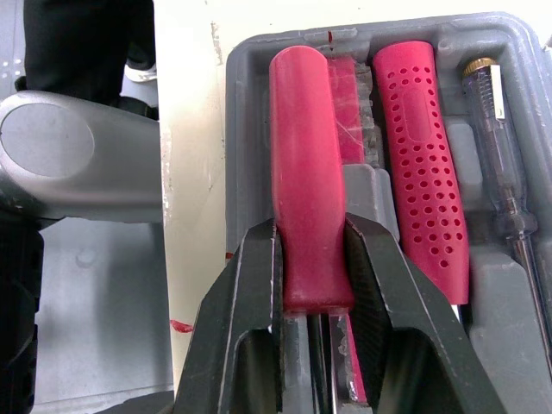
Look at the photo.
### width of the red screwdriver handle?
2.0 cm

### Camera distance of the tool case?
13.3 cm

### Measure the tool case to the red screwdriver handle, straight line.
4.4 cm

